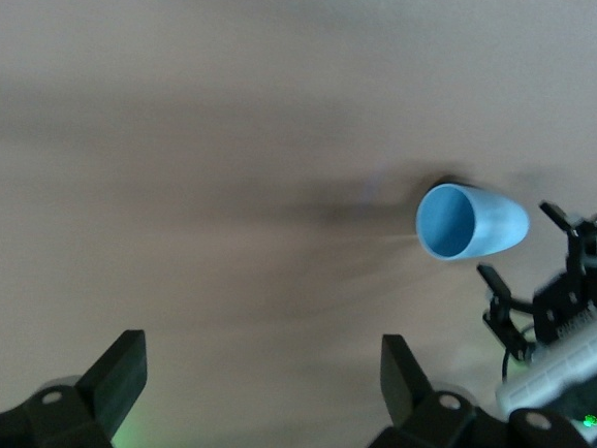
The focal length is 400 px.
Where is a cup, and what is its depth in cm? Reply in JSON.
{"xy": [464, 221], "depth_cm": 41.9}
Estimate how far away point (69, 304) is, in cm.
38.3
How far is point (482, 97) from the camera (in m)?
0.388
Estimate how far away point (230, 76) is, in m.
0.307
